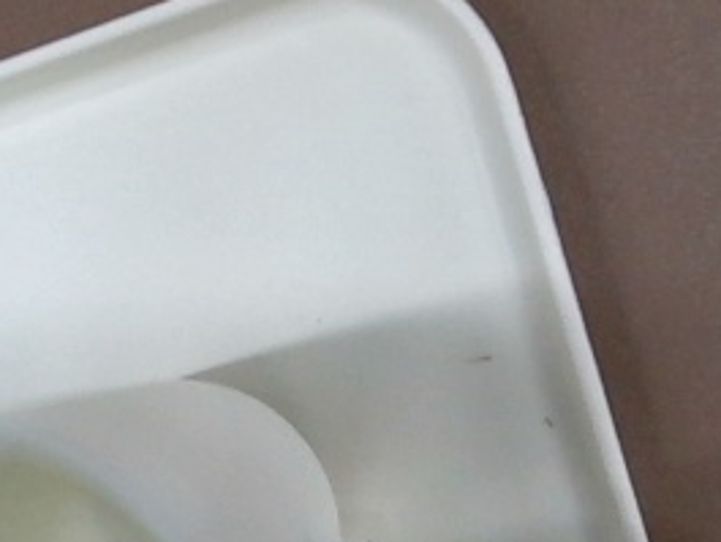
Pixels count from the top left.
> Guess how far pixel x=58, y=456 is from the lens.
141 millimeters
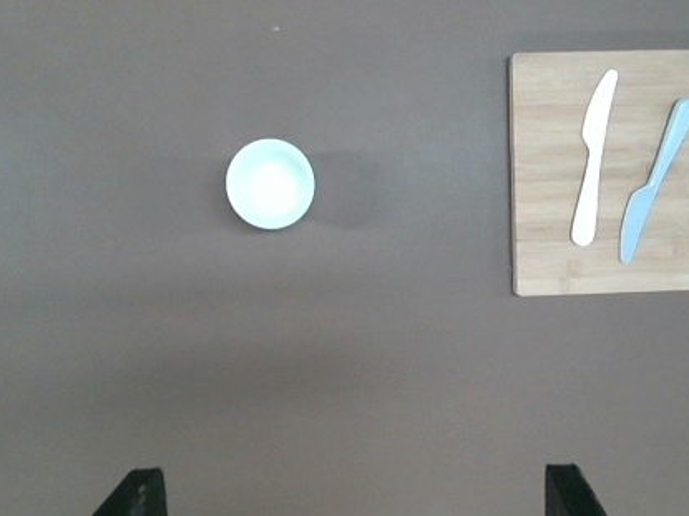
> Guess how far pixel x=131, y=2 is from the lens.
628 millimeters
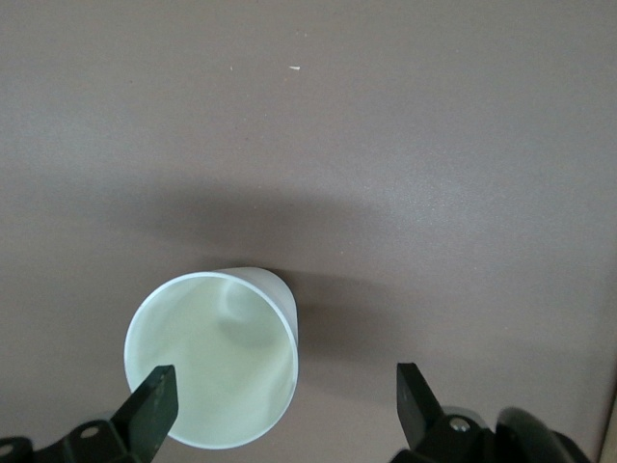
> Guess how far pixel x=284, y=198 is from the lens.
232 millimeters
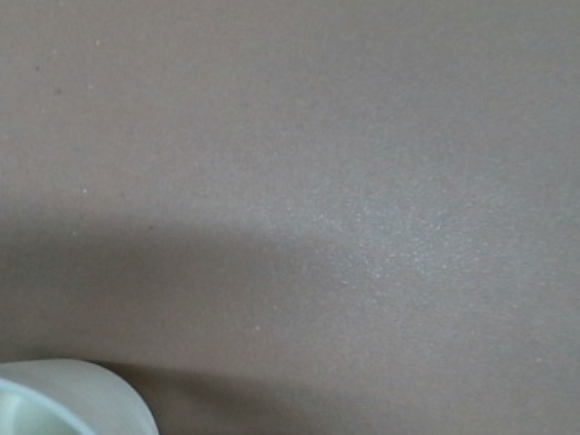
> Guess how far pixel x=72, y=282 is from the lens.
185 millimeters
